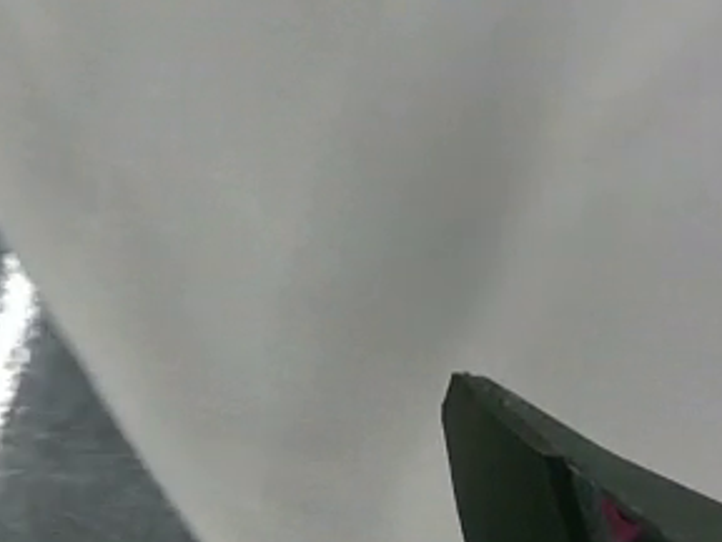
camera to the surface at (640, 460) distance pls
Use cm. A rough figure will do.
About 27 cm.

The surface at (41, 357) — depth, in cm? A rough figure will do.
About 27 cm.

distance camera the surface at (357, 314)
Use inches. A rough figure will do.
About 10 in.

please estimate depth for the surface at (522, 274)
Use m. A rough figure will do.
About 0.26 m.

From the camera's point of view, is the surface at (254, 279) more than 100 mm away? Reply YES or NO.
YES.

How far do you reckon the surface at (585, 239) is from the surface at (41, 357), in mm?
About 150 mm.

